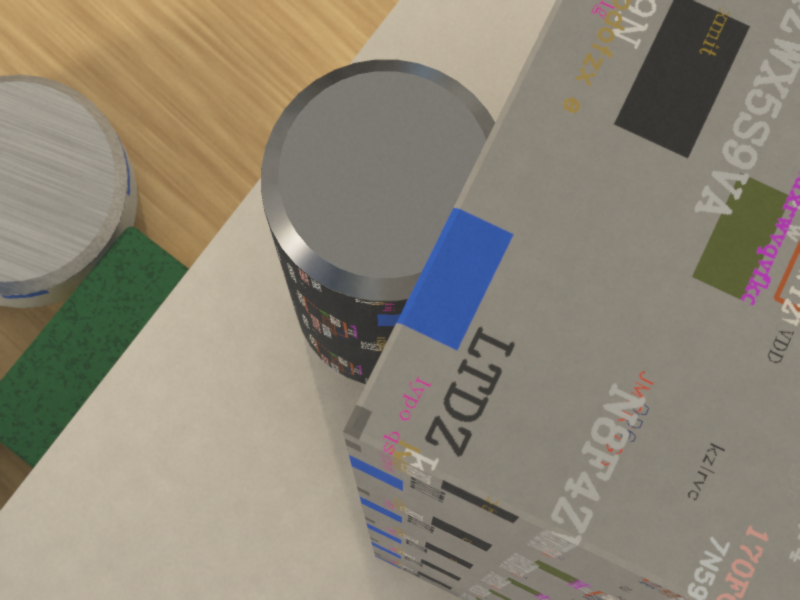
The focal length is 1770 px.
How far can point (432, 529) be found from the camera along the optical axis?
11.19 inches

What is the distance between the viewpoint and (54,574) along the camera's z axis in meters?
0.49

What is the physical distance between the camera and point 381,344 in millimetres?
424

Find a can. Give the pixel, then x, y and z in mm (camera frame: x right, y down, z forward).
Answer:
[365,197], at (-7, -21, 370)

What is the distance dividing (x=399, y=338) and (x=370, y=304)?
171 mm

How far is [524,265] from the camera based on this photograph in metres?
0.21

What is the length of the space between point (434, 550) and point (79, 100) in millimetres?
375

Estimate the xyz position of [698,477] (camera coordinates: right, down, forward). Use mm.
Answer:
(34, 20, 201)

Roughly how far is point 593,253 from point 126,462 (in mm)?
309

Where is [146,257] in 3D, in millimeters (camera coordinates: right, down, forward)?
(-94, -16, 658)

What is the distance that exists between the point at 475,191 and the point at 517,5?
32.2cm

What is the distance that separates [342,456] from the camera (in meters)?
0.49

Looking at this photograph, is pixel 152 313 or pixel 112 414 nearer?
pixel 112 414

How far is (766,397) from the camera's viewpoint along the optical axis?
20.3cm

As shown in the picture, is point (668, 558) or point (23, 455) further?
point (23, 455)

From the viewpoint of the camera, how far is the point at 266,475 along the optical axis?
1.618ft

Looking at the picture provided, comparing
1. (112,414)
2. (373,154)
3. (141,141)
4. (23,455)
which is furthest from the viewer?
(141,141)

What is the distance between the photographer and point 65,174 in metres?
0.66
